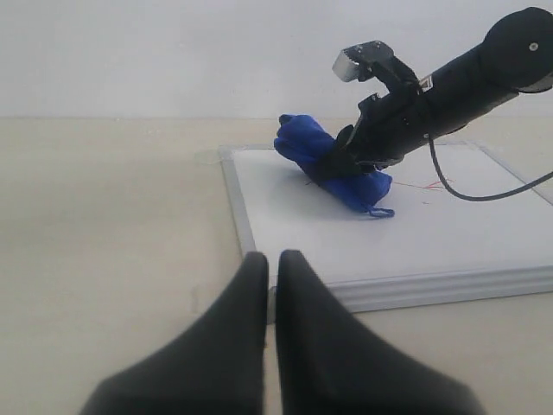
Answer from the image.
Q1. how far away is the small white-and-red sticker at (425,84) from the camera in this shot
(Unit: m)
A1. Relative to the camera, the small white-and-red sticker at (425,84) sits at a depth of 0.388 m.

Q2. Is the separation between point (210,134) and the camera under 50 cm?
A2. No.

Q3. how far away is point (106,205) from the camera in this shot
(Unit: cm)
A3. Point (106,205) is at a depth of 46.5 cm.

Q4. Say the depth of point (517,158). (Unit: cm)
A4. In camera coordinates, point (517,158) has a depth of 63.2 cm.

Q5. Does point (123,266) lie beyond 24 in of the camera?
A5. No.

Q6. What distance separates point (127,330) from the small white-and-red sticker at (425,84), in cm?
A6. Straight-line distance, point (127,330) to the small white-and-red sticker at (425,84): 32.9 cm.

